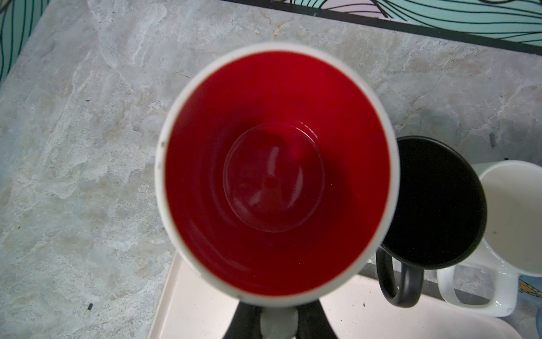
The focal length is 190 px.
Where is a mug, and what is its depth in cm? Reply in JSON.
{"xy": [435, 232], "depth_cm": 16.1}
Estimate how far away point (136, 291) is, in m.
0.231
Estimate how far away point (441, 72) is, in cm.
26.8
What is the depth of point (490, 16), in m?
0.272
